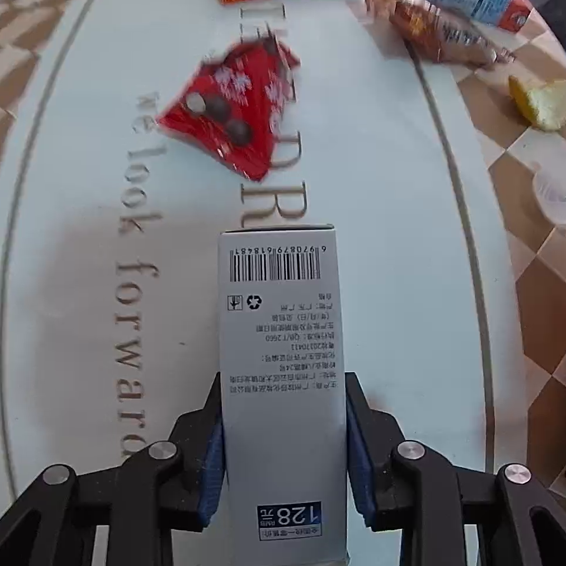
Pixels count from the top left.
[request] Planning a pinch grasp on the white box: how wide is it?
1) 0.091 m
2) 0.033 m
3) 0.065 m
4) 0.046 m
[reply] 2)
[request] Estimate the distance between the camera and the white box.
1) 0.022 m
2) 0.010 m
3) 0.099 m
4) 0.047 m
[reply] 3)
